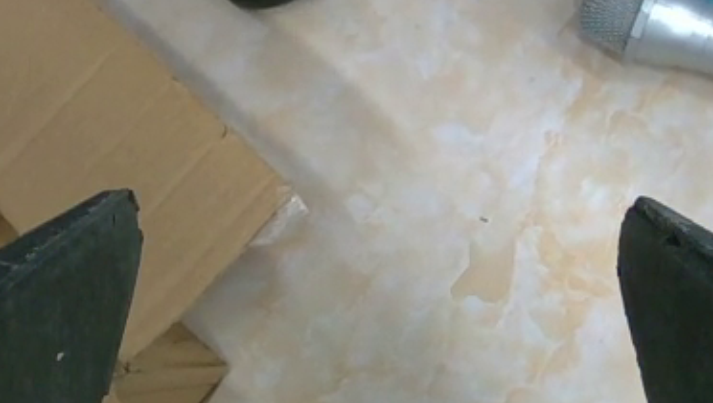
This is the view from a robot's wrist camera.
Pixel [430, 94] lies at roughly 0.463 meters from the camera.
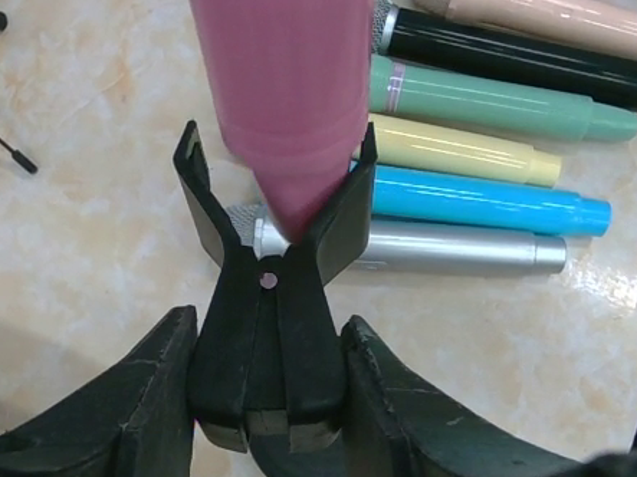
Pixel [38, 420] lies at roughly 0.081 meters from the camera.
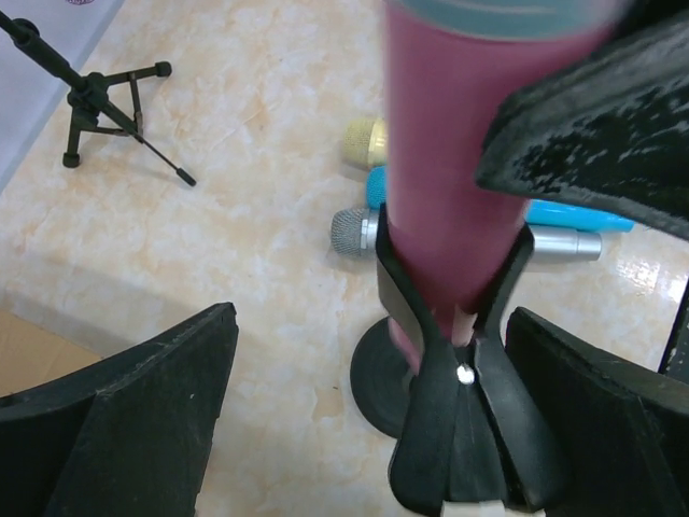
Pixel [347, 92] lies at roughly 0.502 meters from the camera.
